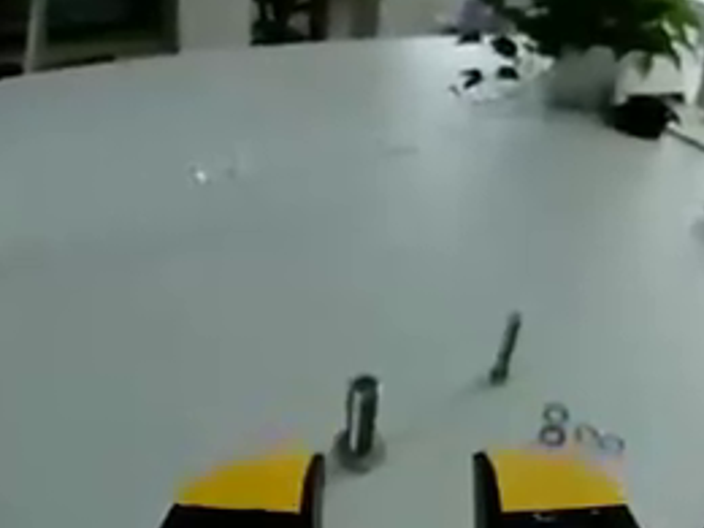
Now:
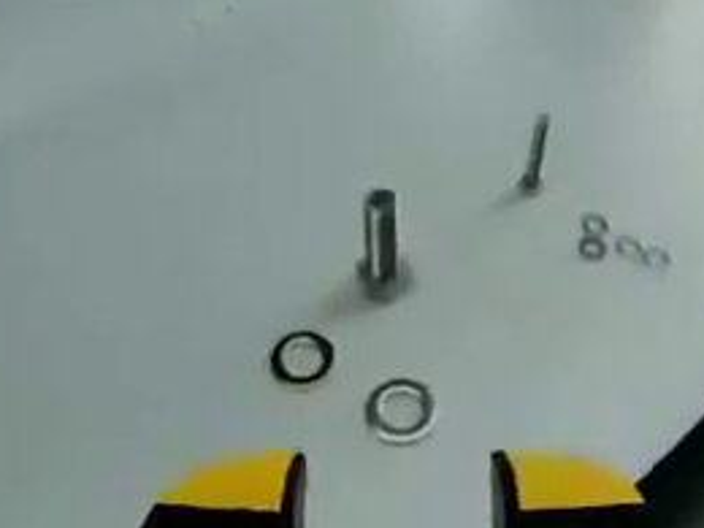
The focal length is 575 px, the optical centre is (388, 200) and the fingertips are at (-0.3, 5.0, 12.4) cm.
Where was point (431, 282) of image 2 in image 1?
[403, 457]
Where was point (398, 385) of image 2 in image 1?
out of view
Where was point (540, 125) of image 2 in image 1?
[512, 322]
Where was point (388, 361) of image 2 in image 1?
[359, 525]
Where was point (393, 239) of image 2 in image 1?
[373, 418]
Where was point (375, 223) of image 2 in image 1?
[356, 403]
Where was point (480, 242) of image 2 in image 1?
[450, 424]
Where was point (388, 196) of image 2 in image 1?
[372, 382]
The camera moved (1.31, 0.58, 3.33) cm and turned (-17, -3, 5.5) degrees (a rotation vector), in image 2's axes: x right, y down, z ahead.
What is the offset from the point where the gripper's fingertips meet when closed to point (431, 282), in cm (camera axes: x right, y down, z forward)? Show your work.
Same point in image 1: (403, 457)
Lens distortion: too large to triangulate
Estimated depth: about 33.9 cm
Right of the camera = (x - centre x) * depth / focal length = (431 - 388) * 33.9 / 575 = 2.5 cm
Down from the camera = (y - centre y) * depth / focal length = (282 - 200) * 33.9 / 575 = 4.8 cm
From the fingertips = (right, down, depth) - fingertips = (2.5, 4.8, 33.9) - (-0.3, 5.0, 12.4) = (2.8, -0.2, 21.5) cm
Would the fingertips close on that exact spot? no
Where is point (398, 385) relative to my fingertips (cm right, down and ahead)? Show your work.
Same point in image 1: out of view, so can't triangulate
Estimated depth: about 29.2 cm
Right of the camera: about 0.5 cm
Down from the camera: about 9.8 cm
From the fingertips = (right, down, depth) - fingertips = (0.5, 9.8, 29.2) - (-0.3, 5.0, 12.4) = (0.8, 4.8, 16.8) cm
Would the fingertips close on that exact spot? no
